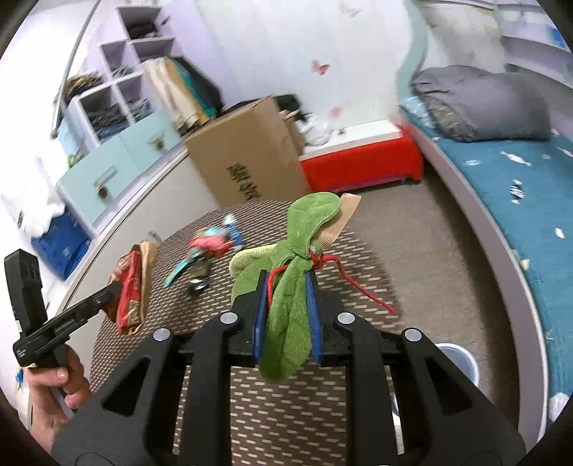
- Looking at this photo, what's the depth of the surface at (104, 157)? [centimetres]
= 66.3
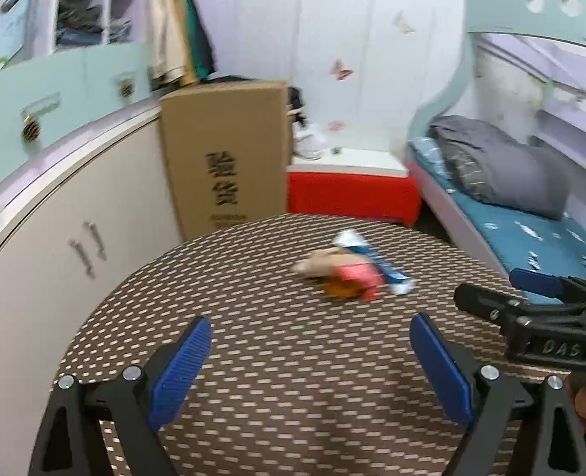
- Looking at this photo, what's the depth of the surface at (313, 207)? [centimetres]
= 141.1
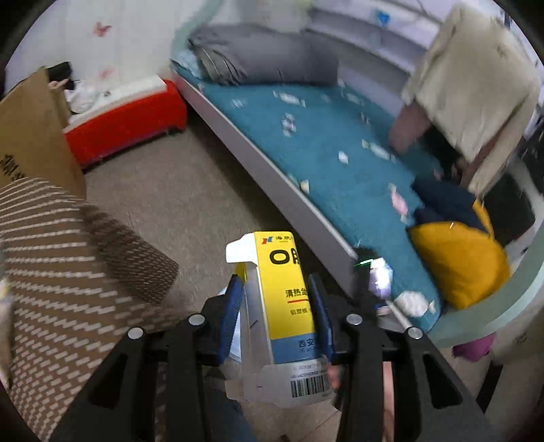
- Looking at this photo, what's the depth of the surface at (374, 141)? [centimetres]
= 83.0
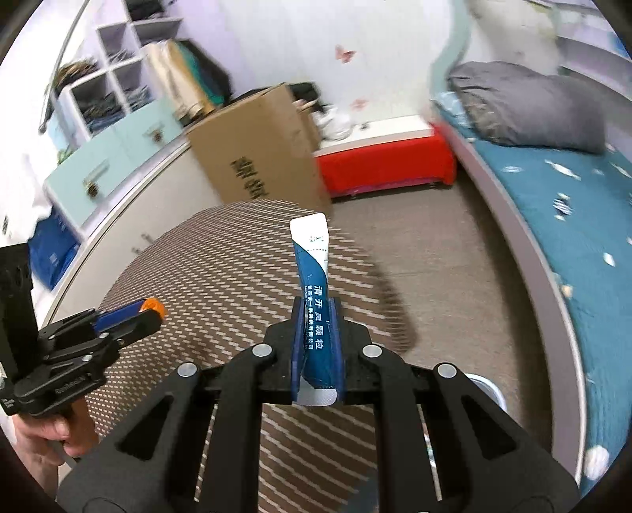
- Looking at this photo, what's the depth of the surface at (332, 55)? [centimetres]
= 114.9
